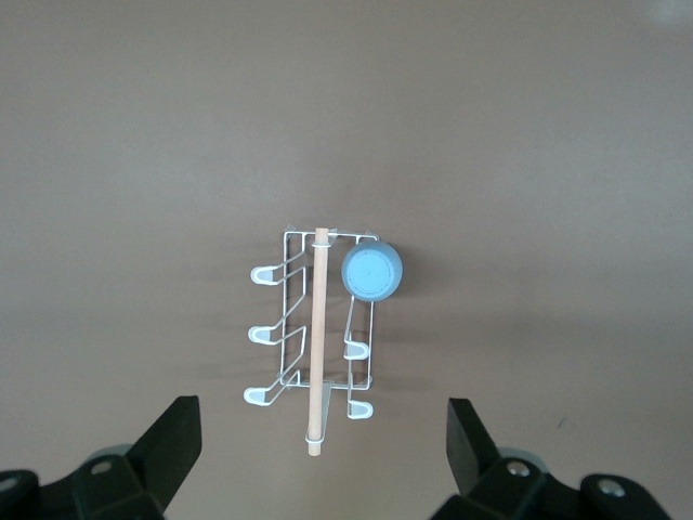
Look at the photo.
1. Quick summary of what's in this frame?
A white wire rack with looped hooks and a pale wooden rod sits on a plain grey-beige surface, with a round blue item on one of its hooks and two black gripper fingers at the bottom edge.
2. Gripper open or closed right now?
Open
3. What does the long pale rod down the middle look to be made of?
Light wood
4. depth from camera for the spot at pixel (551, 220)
In this image, the depth of the spot at pixel (551, 220) is roughly 59.0 centimetres.
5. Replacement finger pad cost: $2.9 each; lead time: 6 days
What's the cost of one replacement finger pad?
Each replacement finger pad costs $2.9.
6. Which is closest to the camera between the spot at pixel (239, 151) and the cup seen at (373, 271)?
Of the spot at pixel (239, 151) and the cup seen at (373, 271), the camera is closer to the cup seen at (373, 271).
